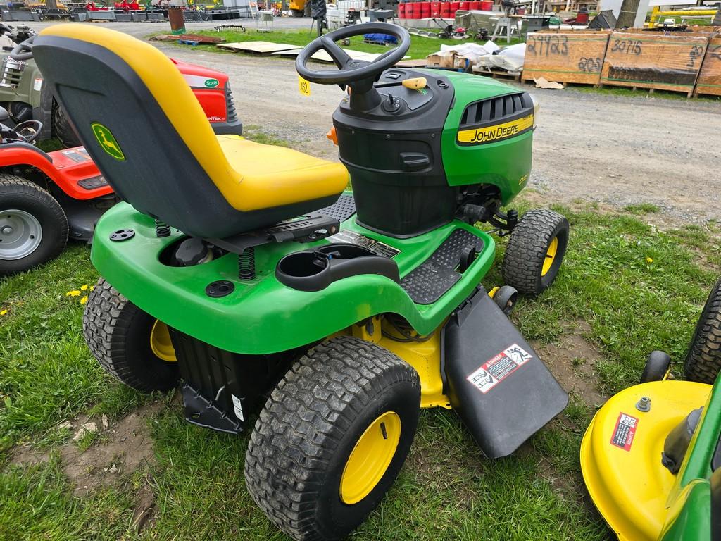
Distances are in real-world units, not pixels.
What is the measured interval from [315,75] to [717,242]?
3.33m

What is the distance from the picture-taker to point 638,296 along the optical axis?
3.02 meters

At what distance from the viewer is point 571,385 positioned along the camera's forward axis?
2.43 meters

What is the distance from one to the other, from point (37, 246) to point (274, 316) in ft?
8.44

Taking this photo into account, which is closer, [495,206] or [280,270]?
[280,270]

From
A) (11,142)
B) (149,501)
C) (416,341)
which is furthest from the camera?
(11,142)

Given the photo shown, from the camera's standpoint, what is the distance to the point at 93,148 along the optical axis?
142 centimetres

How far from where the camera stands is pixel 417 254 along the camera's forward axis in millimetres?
2428

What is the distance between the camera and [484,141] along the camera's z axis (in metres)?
2.43

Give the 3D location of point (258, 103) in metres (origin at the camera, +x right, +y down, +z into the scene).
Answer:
(-1.64, -2.69, 8.27)

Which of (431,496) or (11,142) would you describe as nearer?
(431,496)

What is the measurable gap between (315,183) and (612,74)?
31.8ft

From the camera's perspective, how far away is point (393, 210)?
2.48 meters

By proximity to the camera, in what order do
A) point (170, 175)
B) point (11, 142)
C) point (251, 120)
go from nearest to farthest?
1. point (170, 175)
2. point (11, 142)
3. point (251, 120)

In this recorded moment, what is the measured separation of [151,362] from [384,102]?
1494 mm

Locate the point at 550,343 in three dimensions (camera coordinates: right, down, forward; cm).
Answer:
(100, 38, 271)

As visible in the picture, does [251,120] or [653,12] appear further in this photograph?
[653,12]

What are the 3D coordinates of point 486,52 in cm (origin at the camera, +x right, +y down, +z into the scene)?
(257, -445, 1051)

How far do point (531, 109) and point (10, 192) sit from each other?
298cm

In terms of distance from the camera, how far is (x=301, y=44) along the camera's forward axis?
1509cm

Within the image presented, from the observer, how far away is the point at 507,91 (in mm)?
2541

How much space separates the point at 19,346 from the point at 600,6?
17581mm

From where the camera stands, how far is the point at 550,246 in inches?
122
